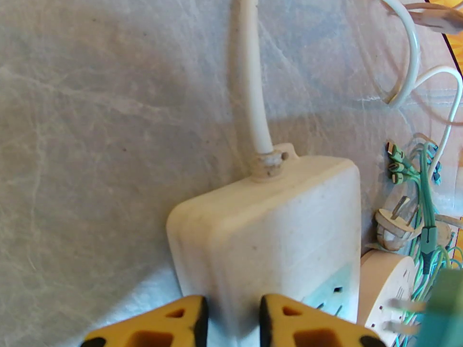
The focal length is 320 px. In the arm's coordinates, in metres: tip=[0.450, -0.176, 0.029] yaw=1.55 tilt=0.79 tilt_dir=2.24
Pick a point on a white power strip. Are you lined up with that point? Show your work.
White power strip: at (247, 240)
Spot straight below the gripper: (207, 289)
Error right in the picture ≈ 0.005 m
Error up in the picture ≈ 0.019 m
Picture right, in the arm's axes = (cos(yaw), sin(yaw)) = (cos(1.55), sin(1.55)) = (0.021, 1.000)
Picture up, in the arm's axes = (-sin(yaw), cos(yaw)) = (-1.000, 0.021)
Move = error right × picture right + error up × picture up = 0.005 × (0.021, 1.000) + 0.019 × (-1.000, 0.021) = (-0.019, 0.005) m
Goal = tip + move = (0.450, -0.176) + (-0.019, 0.005) = (0.431, -0.171) m
Distance to move = √((-0.019)² + 0.005²) = 0.01965 m
Lined up (within 0.02 m)? 0.01965 < 0.02, so yes
